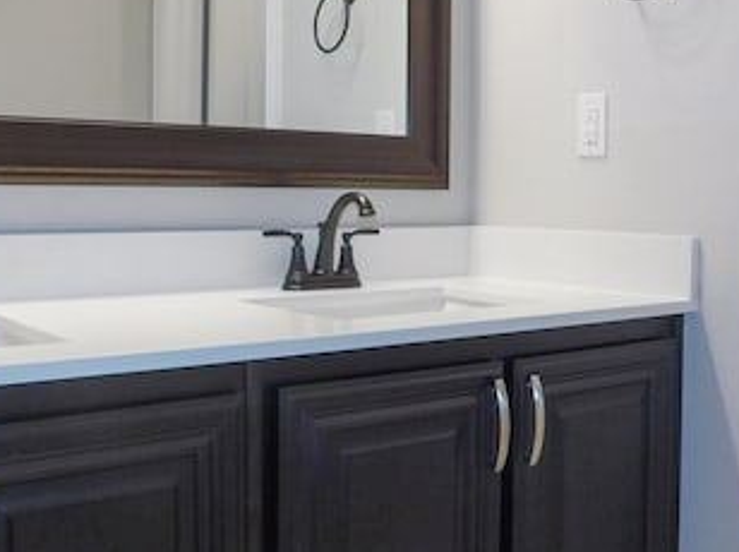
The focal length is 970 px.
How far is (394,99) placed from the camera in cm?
200

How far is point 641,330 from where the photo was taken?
160cm

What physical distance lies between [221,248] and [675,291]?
805 mm

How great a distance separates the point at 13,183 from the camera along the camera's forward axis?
1.60 metres

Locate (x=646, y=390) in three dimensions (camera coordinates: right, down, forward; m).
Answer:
(0.46, 0.19, 1.60)

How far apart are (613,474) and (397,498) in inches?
16.7

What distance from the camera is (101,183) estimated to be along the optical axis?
1.67 metres

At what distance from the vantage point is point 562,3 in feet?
6.11

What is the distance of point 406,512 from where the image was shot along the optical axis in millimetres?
1344

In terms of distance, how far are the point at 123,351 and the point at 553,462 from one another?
2.29 feet

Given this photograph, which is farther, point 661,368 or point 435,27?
point 435,27

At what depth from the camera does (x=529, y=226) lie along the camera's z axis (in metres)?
1.96

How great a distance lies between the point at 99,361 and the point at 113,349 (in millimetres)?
46

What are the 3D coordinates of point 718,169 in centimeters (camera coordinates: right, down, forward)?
(59, -18, 160)

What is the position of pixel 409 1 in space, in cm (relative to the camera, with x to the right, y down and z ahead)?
(8, -57, 201)

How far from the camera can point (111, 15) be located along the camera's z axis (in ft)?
5.55

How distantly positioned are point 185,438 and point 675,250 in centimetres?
93

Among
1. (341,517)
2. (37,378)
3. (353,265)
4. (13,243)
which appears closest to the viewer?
(37,378)

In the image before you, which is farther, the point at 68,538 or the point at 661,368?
the point at 661,368

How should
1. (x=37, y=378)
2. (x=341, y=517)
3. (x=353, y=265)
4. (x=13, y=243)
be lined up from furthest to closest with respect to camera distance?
(x=353, y=265) → (x=13, y=243) → (x=341, y=517) → (x=37, y=378)

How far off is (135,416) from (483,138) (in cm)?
116

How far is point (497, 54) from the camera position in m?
2.02

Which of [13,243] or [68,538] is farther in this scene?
[13,243]
